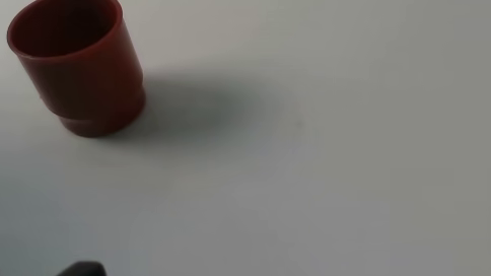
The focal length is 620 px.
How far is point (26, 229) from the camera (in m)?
0.404
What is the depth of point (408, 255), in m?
0.387
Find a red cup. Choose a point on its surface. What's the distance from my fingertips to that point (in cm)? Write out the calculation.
Where the fingertips would meet: pixel (339, 274), depth ≈ 12.0 cm
Red cup: pixel (68, 38), depth ≈ 44.8 cm
Ahead = object depth − fingertip depth = 44.8 − 12.0 = 32.8 cm
Right of the fingertips ≈ -18.8 cm
Down from the fingertips ≈ -8.9 cm
Distance = √(ahead² + right² + down²) = √(32.8² + (-18.8)² + (-8.9)²) = 38.8 cm
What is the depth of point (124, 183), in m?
0.427
